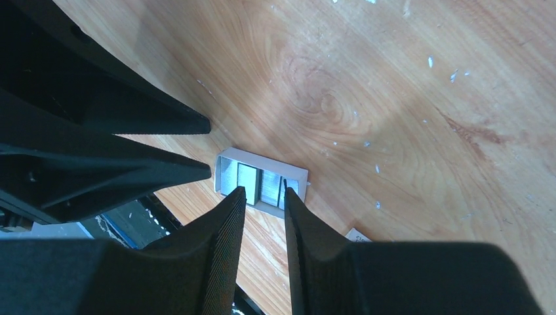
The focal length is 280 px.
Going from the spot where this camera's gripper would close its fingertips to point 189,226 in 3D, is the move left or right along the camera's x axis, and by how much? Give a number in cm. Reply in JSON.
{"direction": "left", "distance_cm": 2.2}

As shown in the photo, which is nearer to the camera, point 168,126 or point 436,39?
point 436,39

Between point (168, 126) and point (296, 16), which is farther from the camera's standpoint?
point (168, 126)

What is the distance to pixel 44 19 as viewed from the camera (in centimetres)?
11.3

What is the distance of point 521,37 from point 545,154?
0.153 ft

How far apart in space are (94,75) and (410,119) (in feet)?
0.48

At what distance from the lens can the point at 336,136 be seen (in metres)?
0.15

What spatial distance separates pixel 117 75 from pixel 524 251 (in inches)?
8.10

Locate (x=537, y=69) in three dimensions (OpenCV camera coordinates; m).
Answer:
(0.095, -0.032, 0.102)

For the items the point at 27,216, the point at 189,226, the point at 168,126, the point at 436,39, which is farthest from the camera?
the point at 168,126

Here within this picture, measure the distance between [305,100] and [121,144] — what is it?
91mm

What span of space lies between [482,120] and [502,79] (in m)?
0.02

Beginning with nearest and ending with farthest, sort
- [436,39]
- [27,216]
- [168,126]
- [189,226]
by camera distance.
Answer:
[189,226]
[436,39]
[27,216]
[168,126]

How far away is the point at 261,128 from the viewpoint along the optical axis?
166mm

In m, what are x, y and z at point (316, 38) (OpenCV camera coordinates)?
(0.019, -0.056, 0.133)

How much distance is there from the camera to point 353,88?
13.4 centimetres

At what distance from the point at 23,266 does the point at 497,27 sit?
14.4cm

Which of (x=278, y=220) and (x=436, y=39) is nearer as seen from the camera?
(x=436, y=39)

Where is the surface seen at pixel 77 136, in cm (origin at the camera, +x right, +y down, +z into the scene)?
(-7.9, -0.8, 11.1)

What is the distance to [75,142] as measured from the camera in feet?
0.36

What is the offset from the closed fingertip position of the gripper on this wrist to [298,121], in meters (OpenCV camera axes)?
(0.018, -0.038, 0.004)

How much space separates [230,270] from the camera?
0.333 feet

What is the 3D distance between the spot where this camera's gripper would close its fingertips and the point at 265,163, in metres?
0.02

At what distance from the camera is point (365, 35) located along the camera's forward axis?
0.404ft

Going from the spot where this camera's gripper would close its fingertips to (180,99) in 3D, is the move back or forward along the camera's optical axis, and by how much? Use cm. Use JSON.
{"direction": "forward", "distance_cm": 3.8}

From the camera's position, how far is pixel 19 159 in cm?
11.3

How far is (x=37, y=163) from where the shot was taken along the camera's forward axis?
0.399 ft
